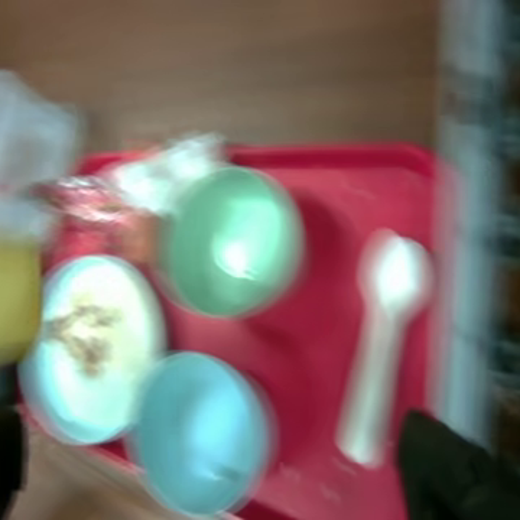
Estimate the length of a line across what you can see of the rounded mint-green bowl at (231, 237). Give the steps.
Real size ≈ 11.6 cm
Edge pixels: (199, 179), (263, 306)
Size in the image = √((263 − 199)² + (306 − 179)²) = 142 px
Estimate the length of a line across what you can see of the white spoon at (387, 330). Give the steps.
Real size ≈ 15.9 cm
Edge pixels: (370, 465), (399, 236)
Size in the image = √((399 − 370)² + (465 − 236)²) = 231 px
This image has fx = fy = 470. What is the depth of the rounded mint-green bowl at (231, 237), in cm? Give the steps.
Distance from the camera = focal length × real size ÷ size in the image = 470 × 11.6 ÷ 142 = 38.4 cm
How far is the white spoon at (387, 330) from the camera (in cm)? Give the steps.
Distance from the camera = focal length × real size ÷ size in the image = 470 × 15.9 ÷ 231 = 32.4 cm
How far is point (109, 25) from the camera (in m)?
0.572
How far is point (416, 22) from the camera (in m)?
0.360
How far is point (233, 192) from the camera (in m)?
0.393
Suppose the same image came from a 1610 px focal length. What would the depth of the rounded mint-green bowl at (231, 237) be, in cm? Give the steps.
Distance from the camera = focal length × real size ÷ size in the image = 1610 × 11.6 ÷ 142 = 131.5 cm
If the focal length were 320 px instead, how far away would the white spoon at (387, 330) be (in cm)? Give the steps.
Distance from the camera = focal length × real size ÷ size in the image = 320 × 15.9 ÷ 231 = 22.0 cm
